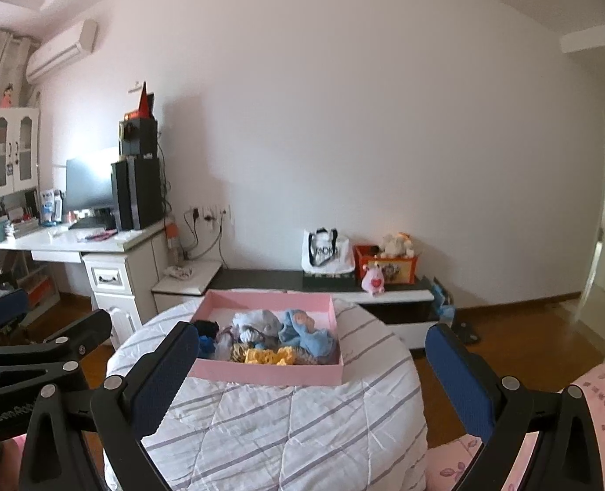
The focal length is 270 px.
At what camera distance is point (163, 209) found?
1.48 m

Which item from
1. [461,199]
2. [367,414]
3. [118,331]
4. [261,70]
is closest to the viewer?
[367,414]

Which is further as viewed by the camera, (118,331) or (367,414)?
(118,331)

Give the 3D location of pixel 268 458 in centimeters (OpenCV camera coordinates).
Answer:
(-4.6, 27.2, 26.5)

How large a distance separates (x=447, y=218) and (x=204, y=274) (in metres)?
1.54

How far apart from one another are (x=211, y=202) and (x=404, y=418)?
1493 mm

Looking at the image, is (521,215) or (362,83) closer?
(362,83)

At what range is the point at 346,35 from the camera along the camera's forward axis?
49.28 inches

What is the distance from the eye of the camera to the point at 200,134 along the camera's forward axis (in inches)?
55.93

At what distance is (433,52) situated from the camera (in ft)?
4.13

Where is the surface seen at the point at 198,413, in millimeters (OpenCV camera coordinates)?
(-158, 251, 328)

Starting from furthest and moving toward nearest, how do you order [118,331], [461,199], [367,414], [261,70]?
[461,199] > [261,70] > [118,331] > [367,414]

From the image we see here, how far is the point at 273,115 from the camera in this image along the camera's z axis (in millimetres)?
1405

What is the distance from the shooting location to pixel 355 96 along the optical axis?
4.511ft

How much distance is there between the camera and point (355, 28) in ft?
4.04

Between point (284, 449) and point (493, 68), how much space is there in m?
2.28

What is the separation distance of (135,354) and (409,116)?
66.66 inches

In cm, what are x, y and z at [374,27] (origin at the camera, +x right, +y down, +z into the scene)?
(43.0, -135.1, 122.6)

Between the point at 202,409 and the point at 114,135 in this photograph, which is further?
the point at 114,135

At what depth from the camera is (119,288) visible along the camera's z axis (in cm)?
110.5

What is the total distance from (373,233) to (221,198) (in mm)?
930

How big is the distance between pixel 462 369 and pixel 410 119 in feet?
5.45

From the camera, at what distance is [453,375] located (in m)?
0.08
